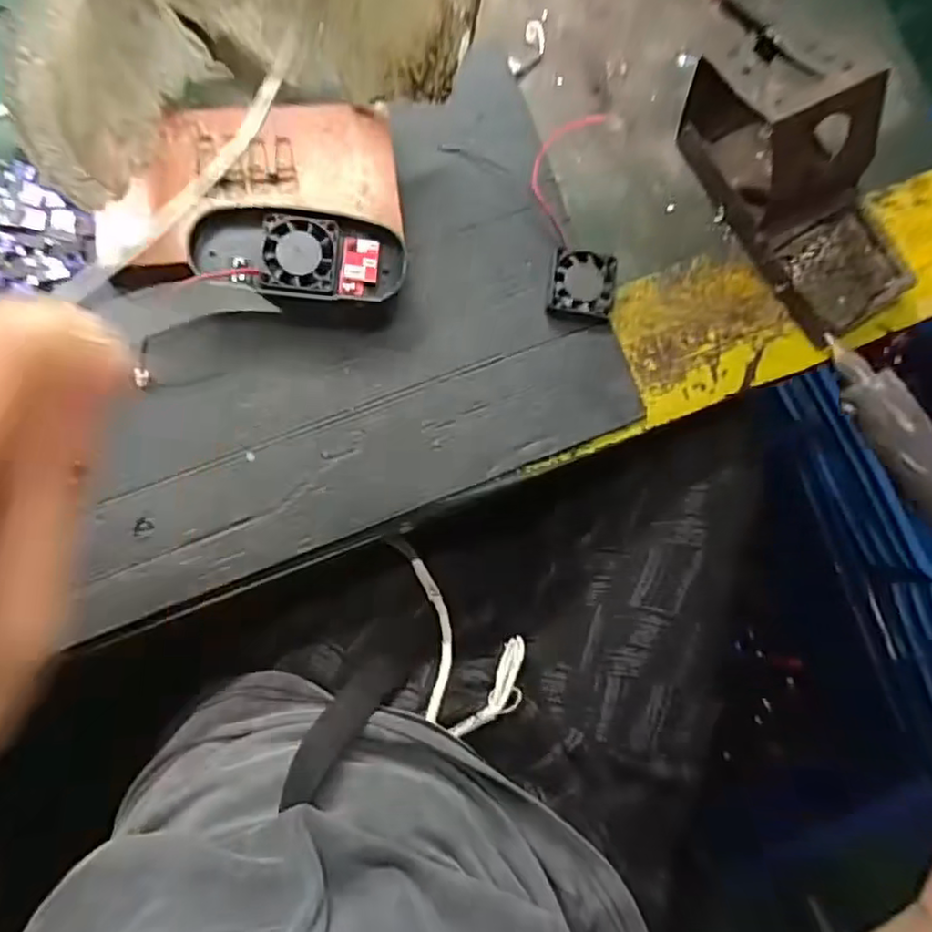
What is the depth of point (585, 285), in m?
0.387
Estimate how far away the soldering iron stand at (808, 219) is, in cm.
38.0
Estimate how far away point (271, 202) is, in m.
0.350
